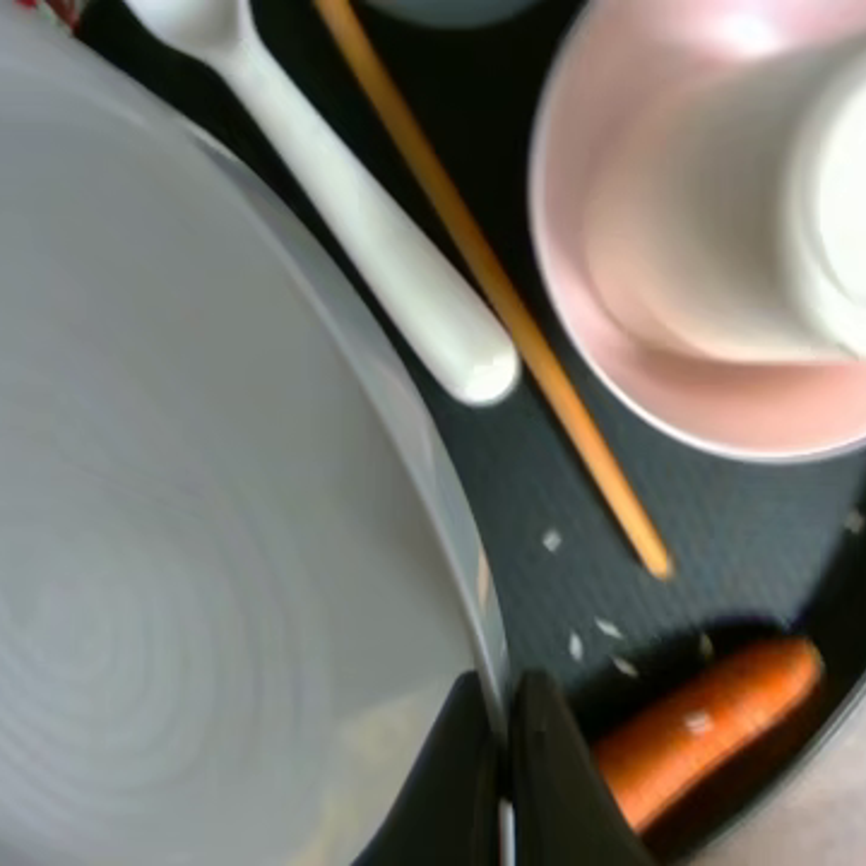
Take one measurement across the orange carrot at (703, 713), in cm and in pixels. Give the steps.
Real span ≈ 2.3 cm
Edge pixels: (683, 688), (736, 753)
Span in the image = √((736 - 683)² + (753 - 688)²) = 84 px
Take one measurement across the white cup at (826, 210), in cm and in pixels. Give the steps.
Real span ≈ 5.4 cm
Edge pixels: (826, 46), (826, 359)
Span in the image = 359 - 46 = 313 px
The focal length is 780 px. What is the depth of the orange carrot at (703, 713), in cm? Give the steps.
Distance from the camera = focal length × real span / span in the image = 780 × 2.3 / 84 = 21.4 cm
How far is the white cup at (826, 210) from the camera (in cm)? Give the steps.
Distance from the camera = focal length × real span / span in the image = 780 × 5.4 / 313 = 13.5 cm
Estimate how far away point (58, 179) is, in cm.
12.0
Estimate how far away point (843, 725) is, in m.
0.238
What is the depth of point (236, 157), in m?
0.192
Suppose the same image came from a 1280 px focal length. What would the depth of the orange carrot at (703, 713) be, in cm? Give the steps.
Distance from the camera = focal length × real span / span in the image = 1280 × 2.3 / 84 = 35.0 cm
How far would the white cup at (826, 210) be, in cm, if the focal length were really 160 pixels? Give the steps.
Distance from the camera = focal length × real span / span in the image = 160 × 5.4 / 313 = 2.8 cm
